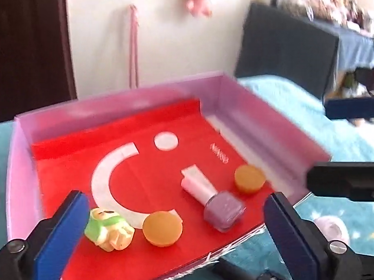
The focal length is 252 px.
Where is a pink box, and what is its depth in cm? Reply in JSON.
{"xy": [20, 168], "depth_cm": 23.1}
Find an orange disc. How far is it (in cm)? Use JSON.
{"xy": [162, 229], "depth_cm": 22.0}
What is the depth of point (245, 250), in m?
0.22
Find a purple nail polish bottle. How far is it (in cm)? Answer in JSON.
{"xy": [219, 206], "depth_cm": 24.2}
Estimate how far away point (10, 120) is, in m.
0.98
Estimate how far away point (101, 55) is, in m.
1.23
